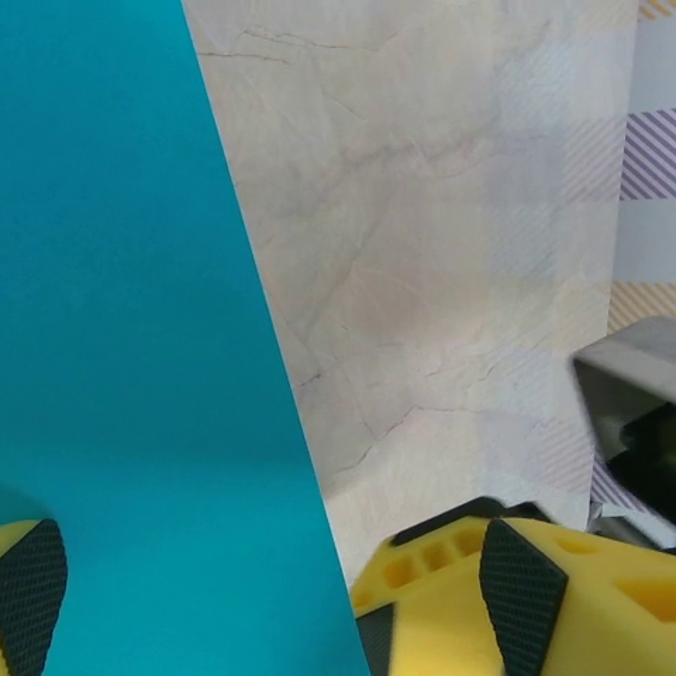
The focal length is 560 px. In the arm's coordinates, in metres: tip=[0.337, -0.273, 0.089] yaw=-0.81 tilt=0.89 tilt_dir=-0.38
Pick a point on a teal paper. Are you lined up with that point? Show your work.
Teal paper: pixel (51, 344)
Going straight down, the gripper lands at: (194, 516)
Error right in the picture ≈ -0.022 m
Error up in the picture ≈ 0.035 m
Picture right, in the arm's axes = (cos(yaw), sin(yaw)) = (cos(-0.81), sin(-0.81)) = (0.689, -0.724)
Picture up, in the arm's axes = (-sin(yaw), cos(yaw)) = (0.724, 0.689)
Move = error right × picture right + error up × picture up = -0.022 × (0.689, -0.724) + 0.035 × (0.724, 0.689) = (0.010, 0.040) m
Target = tip + move = (0.337, -0.273) + (0.010, 0.040) = (0.347, -0.233) m
Length of the move = √(0.010² + 0.040²) = 0.041 m
Lined up (within 0.02 m)? 0.041 ≥ 0.02, so no
